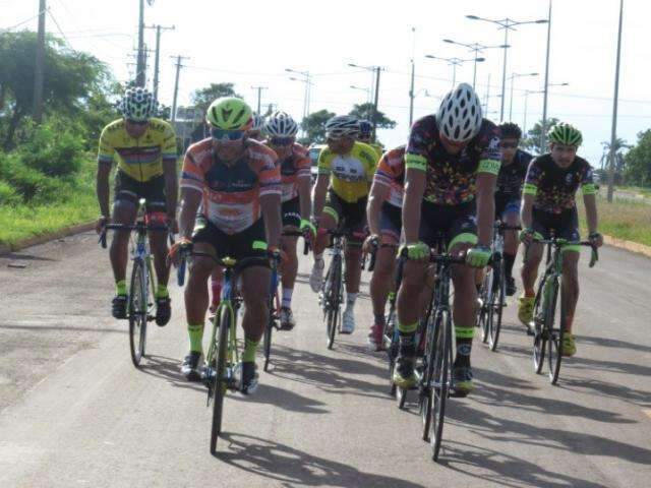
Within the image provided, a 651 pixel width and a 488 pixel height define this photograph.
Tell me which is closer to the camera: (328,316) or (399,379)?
(399,379)

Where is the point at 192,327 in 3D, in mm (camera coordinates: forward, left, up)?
(7863, 840, -531)

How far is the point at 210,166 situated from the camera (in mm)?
7781

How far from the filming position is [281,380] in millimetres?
9242

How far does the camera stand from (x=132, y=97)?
32.6 ft

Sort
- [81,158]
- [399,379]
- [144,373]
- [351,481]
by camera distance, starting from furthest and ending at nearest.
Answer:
[81,158], [144,373], [399,379], [351,481]

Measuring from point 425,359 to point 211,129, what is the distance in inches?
75.3

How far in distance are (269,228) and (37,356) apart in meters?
3.00

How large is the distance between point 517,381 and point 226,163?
10.5ft

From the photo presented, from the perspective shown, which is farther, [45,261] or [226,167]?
[45,261]

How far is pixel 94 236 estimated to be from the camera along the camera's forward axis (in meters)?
23.9

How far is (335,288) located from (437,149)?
3.81 meters

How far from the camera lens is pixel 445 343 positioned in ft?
23.0

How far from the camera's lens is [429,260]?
7133 millimetres

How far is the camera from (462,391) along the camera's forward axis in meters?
7.31

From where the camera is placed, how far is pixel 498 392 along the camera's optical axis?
9078 millimetres

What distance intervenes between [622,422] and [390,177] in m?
2.40

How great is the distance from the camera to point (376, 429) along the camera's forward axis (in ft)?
24.9

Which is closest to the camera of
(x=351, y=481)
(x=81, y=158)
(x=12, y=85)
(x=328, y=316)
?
(x=351, y=481)

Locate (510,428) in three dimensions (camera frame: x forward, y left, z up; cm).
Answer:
(782, -116, -116)

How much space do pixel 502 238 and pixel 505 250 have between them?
128 mm

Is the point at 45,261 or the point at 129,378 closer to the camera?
the point at 129,378

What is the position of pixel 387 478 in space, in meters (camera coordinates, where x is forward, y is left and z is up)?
(6.40, -0.32, -1.21)
